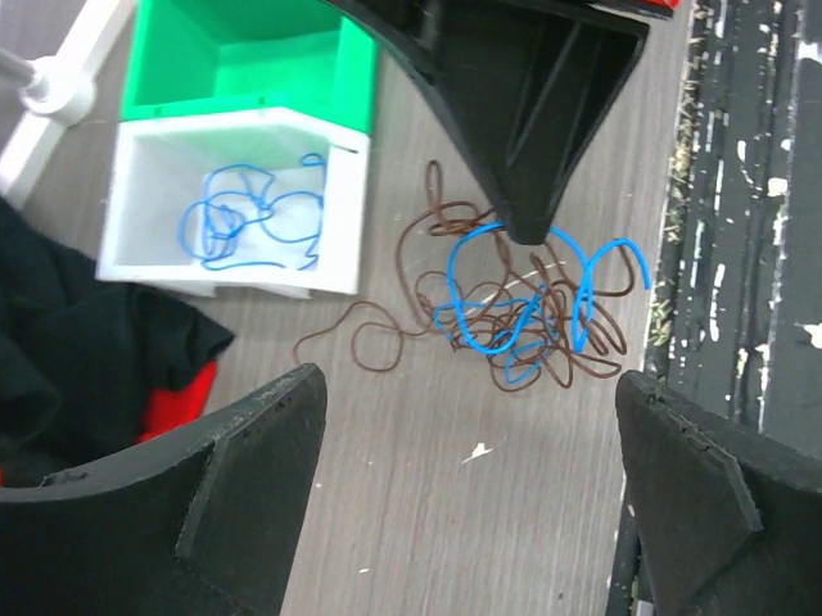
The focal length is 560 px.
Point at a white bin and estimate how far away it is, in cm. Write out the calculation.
Location: (172, 150)
Endpoints: (111, 190), (362, 211)
Apparent size = sqrt((362 - 111)^2 + (211 - 190)^2) = 252 px
Physical size: about 18.5 cm
Depth = focal length * physical size / apparent size = 560 * 18.5 / 252 = 41.1 cm
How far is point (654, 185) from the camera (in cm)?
38.1
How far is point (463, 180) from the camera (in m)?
0.417
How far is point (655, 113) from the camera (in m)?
0.388
